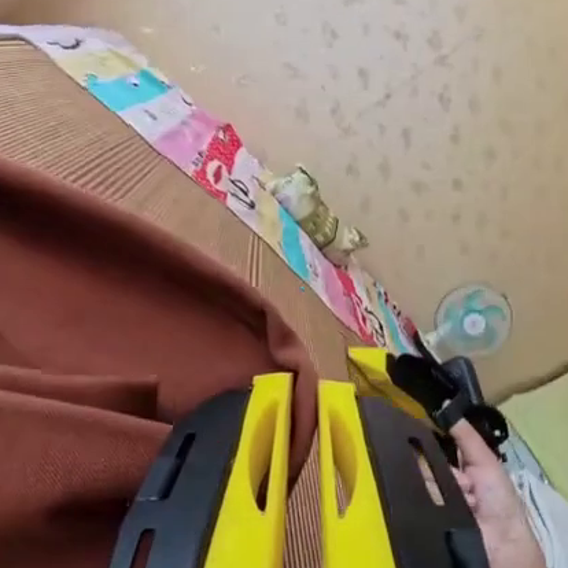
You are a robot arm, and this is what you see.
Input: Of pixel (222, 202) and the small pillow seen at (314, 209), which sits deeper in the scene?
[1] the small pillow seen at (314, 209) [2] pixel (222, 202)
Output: 1
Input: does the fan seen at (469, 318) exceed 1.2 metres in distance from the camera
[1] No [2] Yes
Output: 2
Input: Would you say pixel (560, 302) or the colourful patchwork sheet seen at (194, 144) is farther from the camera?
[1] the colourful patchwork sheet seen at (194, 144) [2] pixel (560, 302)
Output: 2
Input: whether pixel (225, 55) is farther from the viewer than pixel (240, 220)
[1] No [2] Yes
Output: 2
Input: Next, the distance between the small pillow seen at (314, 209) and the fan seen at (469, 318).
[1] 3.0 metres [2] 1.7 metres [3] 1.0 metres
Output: 3
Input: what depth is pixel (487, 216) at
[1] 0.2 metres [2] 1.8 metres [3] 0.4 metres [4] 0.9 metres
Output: 2
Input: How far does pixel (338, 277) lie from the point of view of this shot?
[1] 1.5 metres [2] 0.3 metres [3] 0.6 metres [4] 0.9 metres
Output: 1
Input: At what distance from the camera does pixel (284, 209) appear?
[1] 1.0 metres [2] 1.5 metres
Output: 2
